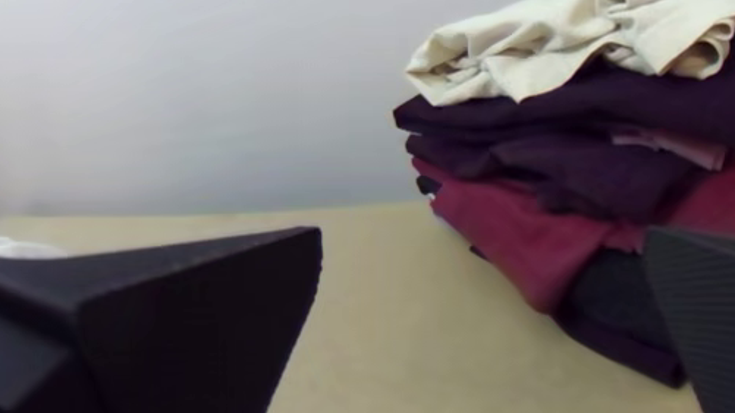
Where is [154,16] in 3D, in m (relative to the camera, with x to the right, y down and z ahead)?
(-0.323, -0.253, 0.653)

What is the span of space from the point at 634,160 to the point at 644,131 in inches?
0.77

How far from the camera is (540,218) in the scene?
0.31 m

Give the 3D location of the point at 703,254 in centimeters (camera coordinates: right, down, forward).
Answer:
(5.6, 1.0, 7.2)

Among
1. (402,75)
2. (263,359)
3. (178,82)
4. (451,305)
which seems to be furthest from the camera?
(178,82)

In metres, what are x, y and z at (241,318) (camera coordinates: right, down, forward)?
(-0.021, 0.019, 0.081)

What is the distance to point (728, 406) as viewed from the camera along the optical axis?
64 millimetres

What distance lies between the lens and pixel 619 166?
0.800ft

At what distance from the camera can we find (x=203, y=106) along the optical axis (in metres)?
0.68

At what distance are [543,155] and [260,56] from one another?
0.46 metres

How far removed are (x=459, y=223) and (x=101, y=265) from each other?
1.040 feet

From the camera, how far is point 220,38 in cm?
63.9

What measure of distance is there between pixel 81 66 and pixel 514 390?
0.79 metres

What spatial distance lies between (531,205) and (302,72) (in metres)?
0.40

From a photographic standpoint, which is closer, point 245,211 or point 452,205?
point 452,205

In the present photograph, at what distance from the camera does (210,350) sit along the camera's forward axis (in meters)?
0.07

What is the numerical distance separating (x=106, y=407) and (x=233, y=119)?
656 millimetres

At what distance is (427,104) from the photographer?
420 millimetres

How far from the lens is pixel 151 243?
58.9 centimetres

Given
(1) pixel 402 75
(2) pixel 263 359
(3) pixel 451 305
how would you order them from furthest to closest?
(1) pixel 402 75 → (3) pixel 451 305 → (2) pixel 263 359

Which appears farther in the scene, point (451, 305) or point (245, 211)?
point (245, 211)

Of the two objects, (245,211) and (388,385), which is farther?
(245,211)

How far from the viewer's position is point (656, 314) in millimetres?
229
